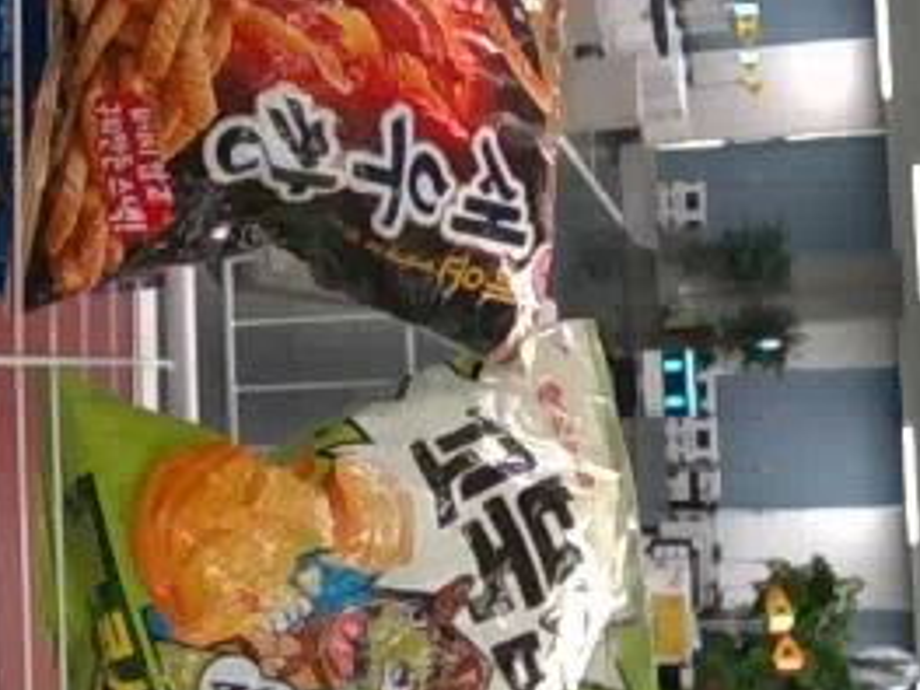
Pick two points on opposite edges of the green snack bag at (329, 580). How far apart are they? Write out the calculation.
Real span ≈ 21.1 cm
Edge pixels: (69, 614), (638, 542)
Apparent span = √((638 - 69)² + (614 - 542)²) = 574 px
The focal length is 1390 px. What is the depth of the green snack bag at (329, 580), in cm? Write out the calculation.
Depth = focal length · real span / apparent span = 1390 · 21.1 / 574 = 51.1 cm
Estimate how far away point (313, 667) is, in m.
0.470
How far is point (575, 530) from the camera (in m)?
0.510
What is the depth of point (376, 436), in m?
0.494
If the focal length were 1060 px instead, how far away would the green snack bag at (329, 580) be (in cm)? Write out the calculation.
Depth = focal length · real span / apparent span = 1060 · 21.1 / 574 = 39.0 cm
